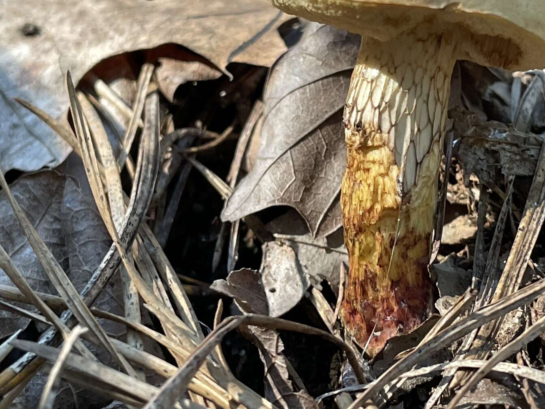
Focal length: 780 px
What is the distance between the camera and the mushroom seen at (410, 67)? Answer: About 14.7 cm
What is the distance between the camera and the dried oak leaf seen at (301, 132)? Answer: About 17.3 cm
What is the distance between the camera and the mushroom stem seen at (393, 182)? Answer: About 15.0 cm
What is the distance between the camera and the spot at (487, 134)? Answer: About 17.1 cm
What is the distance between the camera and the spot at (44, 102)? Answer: About 18.1 cm
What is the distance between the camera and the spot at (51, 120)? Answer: About 17.6 cm
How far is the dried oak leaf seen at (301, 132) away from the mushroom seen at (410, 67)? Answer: About 3.6 cm
